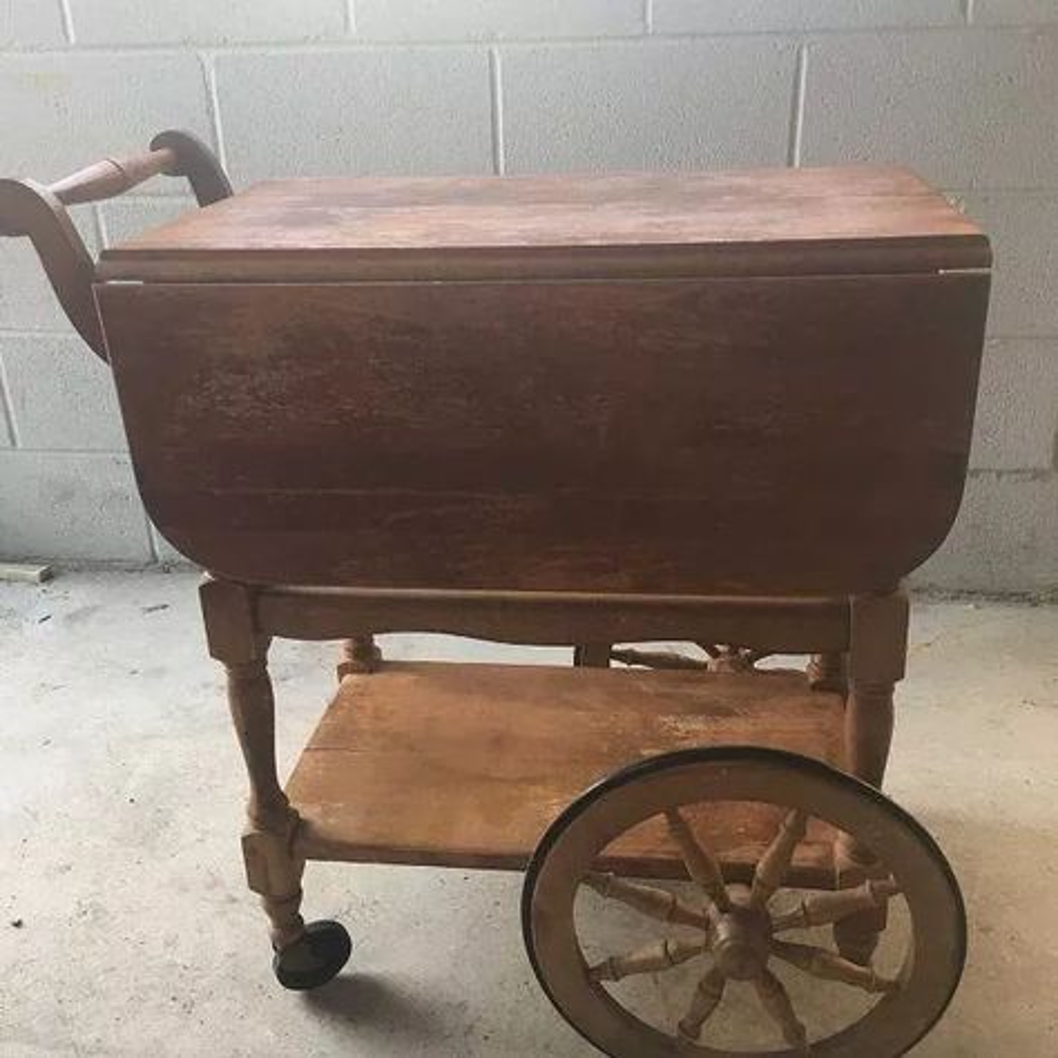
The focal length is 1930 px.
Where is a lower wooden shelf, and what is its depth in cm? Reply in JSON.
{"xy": [539, 762], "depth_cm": 182.9}
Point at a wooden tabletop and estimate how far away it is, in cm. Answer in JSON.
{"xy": [561, 228], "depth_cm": 156.3}
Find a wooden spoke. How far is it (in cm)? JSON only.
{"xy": [835, 905], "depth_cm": 160.4}
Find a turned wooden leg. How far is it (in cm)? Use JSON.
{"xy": [268, 797], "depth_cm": 173.3}
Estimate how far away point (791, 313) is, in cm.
146.9
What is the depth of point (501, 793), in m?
1.783
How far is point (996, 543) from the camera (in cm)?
247.3
